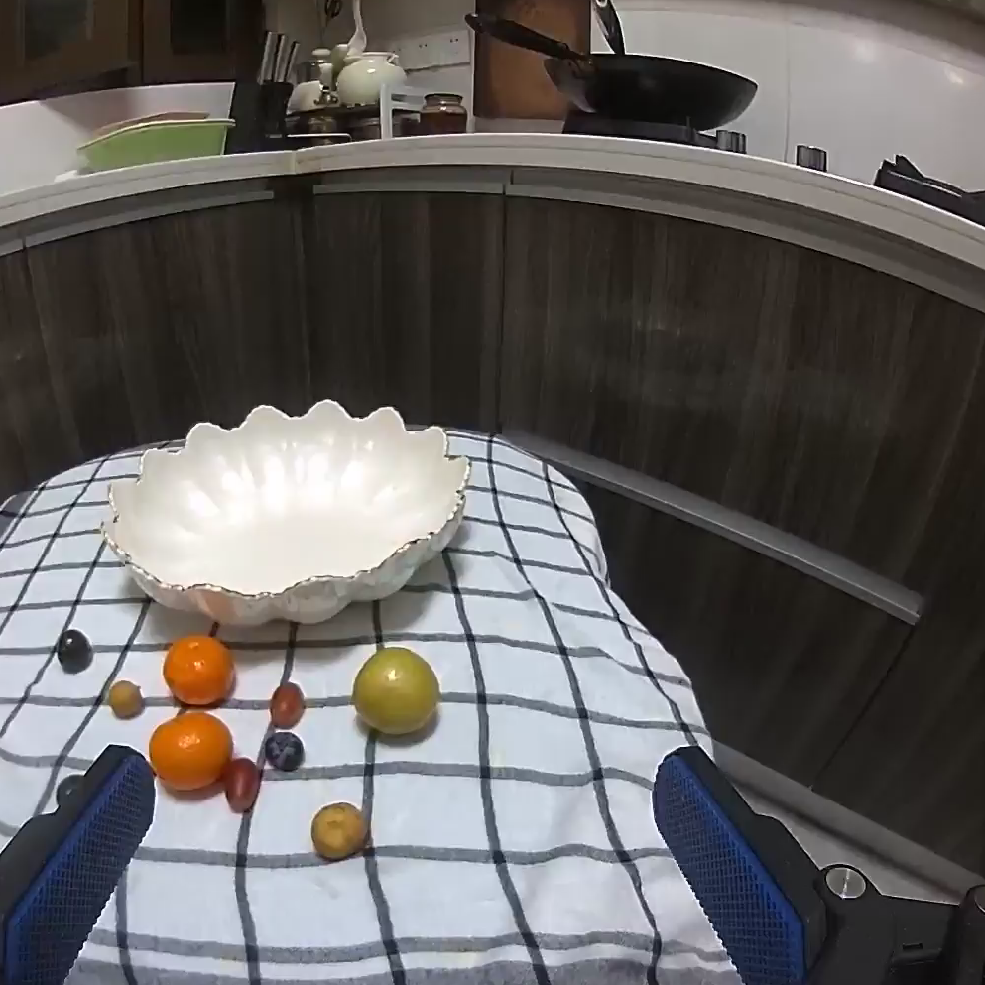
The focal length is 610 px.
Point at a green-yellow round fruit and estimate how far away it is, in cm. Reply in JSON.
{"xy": [396, 690], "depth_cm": 31.4}
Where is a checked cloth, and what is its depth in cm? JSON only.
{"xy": [495, 778], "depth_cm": 30.6}
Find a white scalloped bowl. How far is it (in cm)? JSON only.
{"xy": [287, 520], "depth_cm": 51.9}
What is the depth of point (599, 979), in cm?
19.7
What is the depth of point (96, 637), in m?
0.404
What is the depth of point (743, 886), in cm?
7.0
